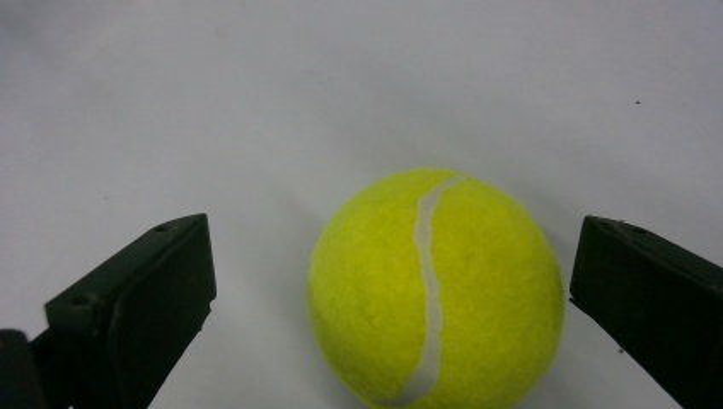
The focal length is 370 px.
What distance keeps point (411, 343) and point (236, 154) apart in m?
0.122

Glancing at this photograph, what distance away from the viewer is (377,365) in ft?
0.253

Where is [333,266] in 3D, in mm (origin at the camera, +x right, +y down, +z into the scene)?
(-6, 14, 85)

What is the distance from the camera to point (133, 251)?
0.227 ft

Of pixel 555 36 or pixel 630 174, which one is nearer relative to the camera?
pixel 630 174

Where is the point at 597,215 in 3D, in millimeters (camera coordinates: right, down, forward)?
(91, 4, 142)

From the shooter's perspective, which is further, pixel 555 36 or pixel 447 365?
pixel 555 36

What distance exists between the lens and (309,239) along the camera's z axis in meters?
0.148

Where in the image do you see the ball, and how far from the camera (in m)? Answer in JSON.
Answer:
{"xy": [435, 285], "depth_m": 0.075}

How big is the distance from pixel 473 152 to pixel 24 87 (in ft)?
0.732

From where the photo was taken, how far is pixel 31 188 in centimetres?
16.7

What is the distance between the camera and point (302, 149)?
0.162 m

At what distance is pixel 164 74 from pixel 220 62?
2.9 cm

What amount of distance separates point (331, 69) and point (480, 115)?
0.072 m

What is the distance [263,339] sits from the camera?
13.7 centimetres

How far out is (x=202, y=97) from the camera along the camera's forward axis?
0.576 ft

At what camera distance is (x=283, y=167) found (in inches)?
6.29

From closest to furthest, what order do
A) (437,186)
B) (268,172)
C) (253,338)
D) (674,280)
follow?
(674,280) < (437,186) < (253,338) < (268,172)
